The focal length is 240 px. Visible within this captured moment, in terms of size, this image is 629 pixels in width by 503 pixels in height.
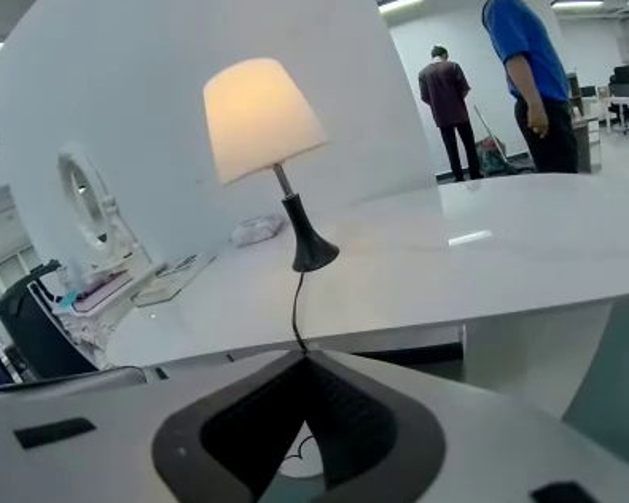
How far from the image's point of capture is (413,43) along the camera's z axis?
2.292m

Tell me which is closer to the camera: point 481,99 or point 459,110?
point 459,110

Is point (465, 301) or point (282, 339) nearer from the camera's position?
point (465, 301)

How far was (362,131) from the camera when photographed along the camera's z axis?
62.8cm

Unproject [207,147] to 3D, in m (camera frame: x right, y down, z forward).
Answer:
(-0.378, -0.369, 0.764)

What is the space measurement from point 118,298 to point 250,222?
2.428 feet

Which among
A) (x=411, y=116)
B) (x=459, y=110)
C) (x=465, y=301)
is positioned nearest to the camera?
(x=465, y=301)

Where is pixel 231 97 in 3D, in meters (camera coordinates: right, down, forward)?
(-0.121, -0.227, 0.305)

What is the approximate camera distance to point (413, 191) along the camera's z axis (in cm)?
64.6

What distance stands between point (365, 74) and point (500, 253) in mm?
567

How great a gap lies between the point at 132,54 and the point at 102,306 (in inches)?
41.58

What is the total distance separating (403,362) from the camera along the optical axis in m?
0.987

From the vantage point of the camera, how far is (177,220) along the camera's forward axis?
37.89 inches

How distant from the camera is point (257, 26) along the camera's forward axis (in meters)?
0.537

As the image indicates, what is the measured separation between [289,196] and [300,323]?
0.228m

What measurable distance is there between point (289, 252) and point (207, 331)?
0.270 meters

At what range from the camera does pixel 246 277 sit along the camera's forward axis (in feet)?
1.749

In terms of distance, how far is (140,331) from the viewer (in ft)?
1.520

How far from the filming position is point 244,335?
338mm

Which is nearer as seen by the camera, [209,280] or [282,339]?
[282,339]

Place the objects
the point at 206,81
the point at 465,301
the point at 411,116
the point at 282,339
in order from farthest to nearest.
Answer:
the point at 206,81 > the point at 411,116 > the point at 282,339 > the point at 465,301

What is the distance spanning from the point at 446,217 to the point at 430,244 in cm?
10.7

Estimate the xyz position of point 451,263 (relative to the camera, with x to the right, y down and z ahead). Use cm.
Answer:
(18.7, 1.8, 30.8)
